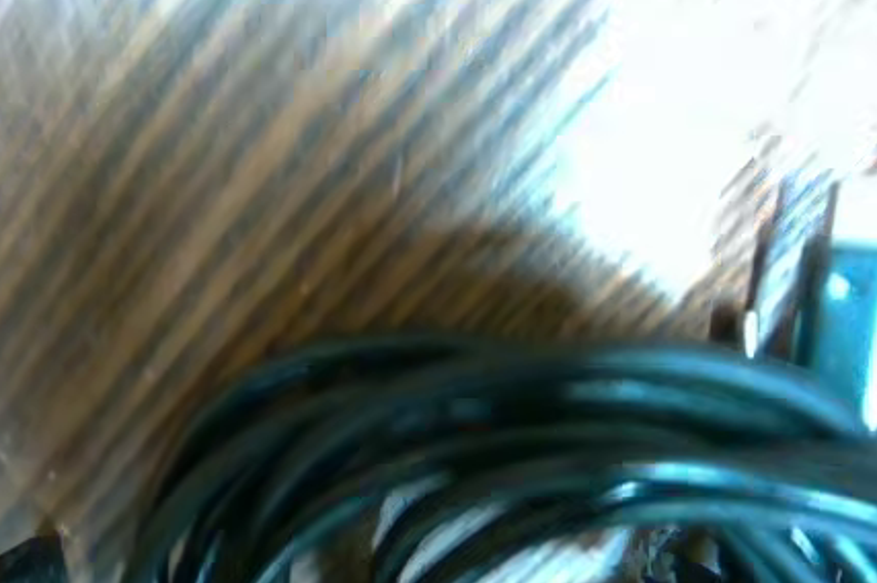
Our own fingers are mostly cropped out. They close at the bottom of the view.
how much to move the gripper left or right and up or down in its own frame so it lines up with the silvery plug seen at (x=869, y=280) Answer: Go 67 mm to the right and 42 mm up.
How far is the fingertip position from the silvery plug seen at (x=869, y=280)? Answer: Close to 80 mm.
